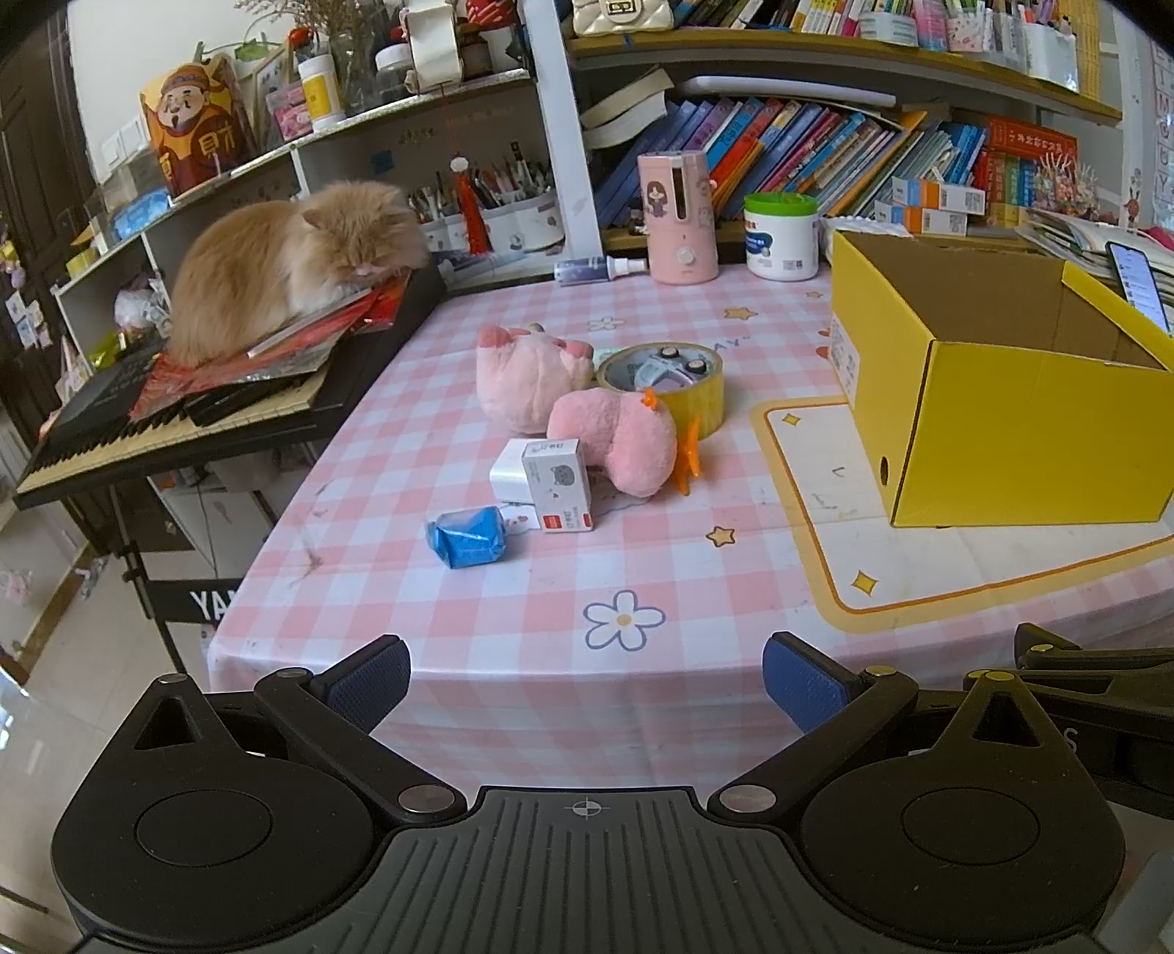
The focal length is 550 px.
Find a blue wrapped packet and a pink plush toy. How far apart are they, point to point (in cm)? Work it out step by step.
Blue wrapped packet: pixel (470, 536), depth: about 31.1 cm
Pink plush toy: pixel (580, 412), depth: about 31.4 cm
Gap across the image: about 9.6 cm
Depth gap = 31.4 - 31.1 = 0.3 cm
Distance = sqrt(gap across the image^2 + depth gap^2) = sqrt(9.6^2 + 0.3^2) = 9.6 cm
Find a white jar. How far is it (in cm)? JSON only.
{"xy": [782, 235], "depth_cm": 57.3}
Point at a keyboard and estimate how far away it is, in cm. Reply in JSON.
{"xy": [184, 426], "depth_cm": 57.2}
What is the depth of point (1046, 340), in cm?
37.0
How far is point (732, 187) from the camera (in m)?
0.685
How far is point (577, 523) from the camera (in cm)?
32.9
